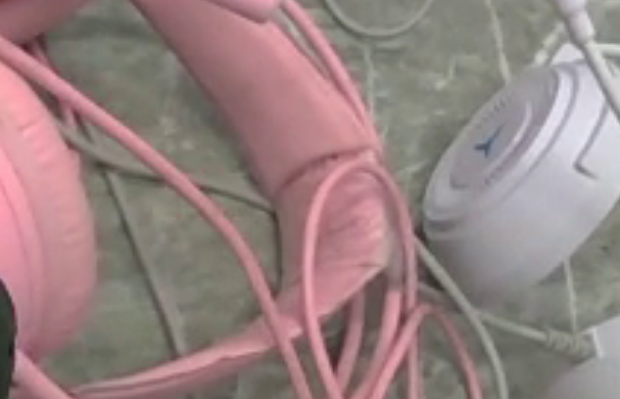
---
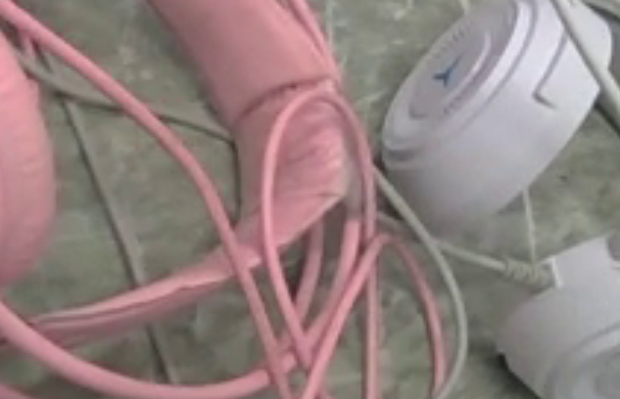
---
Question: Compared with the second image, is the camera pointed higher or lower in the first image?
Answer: Higher

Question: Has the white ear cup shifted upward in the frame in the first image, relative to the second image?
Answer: No

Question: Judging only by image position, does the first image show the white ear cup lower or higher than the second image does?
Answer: Lower

